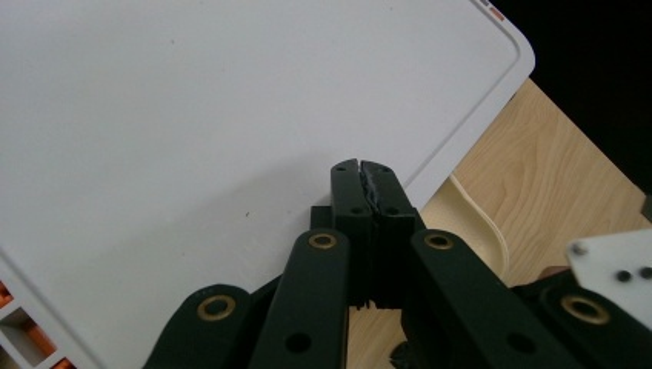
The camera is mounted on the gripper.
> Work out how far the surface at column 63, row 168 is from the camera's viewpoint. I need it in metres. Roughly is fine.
around 0.09 m
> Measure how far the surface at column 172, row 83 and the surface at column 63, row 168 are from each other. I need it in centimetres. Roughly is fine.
around 4 cm
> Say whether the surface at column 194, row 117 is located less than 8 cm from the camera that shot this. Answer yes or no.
no
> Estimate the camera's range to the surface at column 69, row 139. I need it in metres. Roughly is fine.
around 0.09 m
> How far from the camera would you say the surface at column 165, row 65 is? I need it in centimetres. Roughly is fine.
around 11 cm
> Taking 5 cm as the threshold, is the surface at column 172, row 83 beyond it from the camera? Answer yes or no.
yes
